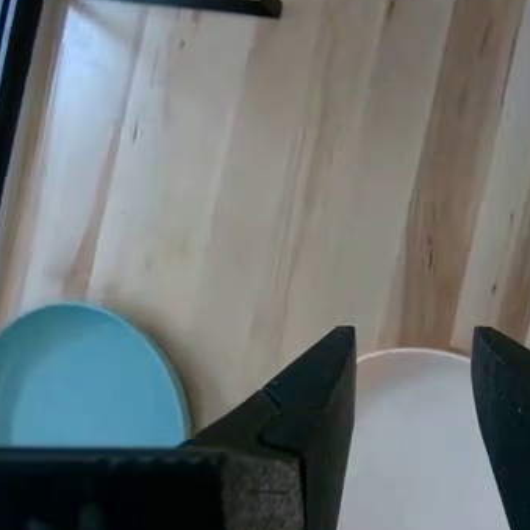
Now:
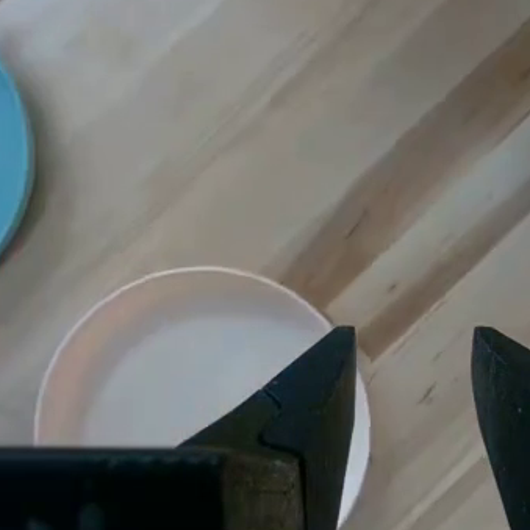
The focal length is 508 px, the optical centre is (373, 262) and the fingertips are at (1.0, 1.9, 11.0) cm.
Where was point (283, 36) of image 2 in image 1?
[281, 152]
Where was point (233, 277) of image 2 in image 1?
[364, 364]
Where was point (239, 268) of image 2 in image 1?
[362, 353]
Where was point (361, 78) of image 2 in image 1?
[357, 142]
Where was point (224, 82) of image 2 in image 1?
[261, 217]
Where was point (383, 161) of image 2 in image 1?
[417, 190]
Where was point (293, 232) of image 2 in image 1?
[383, 296]
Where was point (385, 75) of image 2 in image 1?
[373, 122]
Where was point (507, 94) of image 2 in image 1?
[480, 70]
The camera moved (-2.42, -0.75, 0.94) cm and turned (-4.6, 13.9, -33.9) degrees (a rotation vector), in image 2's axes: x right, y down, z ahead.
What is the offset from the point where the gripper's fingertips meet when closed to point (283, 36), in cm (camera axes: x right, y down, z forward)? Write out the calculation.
In image 1: (281, 152)
Lens distortion: small
With the camera's turn undone = (281, 152) rotated by (4.6, -13.9, 33.9) degrees = (248, 30)
Disparity in x = 248 − 283 = -35 px
Pixels from centre = 248 − 373 = -125 px
Depth = (focal length × move right − pixels from centre × move ahead) / disparity = (508 × (-2.42) − (-125) × 0.94) / (-35) = (-1229.36 − (-117.5)) / (-35) = -1111.86 / (-35) = 31.8 cm
Right of the camera = (x − centre x) × depth / focal length = (283 − 373) × 31.8 / 508 = -5.6 cm
Down from the camera = (y − centre y) × depth / focal length = (36 − 262) × 31.8 / 508 = -14.1 cm
From the fingertips = (right, down, depth) − fingertips = (-5.6, -14.1, 31.8) − (1.0, 1.9, 11.0) = (-6.6, -16.0, 20.8) cm
Between the fingers? no
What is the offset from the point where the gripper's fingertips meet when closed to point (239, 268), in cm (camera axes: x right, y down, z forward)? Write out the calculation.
In image 1: (362, 353)
Lens distortion: small
With the camera's turn undone = (362, 353) rotated by (4.6, -13.9, 33.9) degrees = (204, 258)
Disparity in x = 204 − 239 = -35 px
Pixels from centre = 204 − 373 = -169 px
Depth = (focal length × move right − pixels from centre × move ahead) / disparity = (508 × (-2.42) − (-169) × 0.94) / (-35) = (-1229.36 − (-158.86)) / (-35) = -1070.5 / (-35) = 30.6 cm
Right of the camera = (x − centre x) × depth / focal length = (239 − 373) × 30.6 / 508 = -8.1 cm
Down from the camera = (y − centre y) × depth / focal length = (268 − 262) × 30.6 / 508 = 0.4 cm
From the fingertips = (right, down, depth) − fingertips = (-8.1, 0.4, 30.6) − (1.0, 1.9, 11.0) = (-9.1, -1.5, 19.6) cm
Between the fingers? no
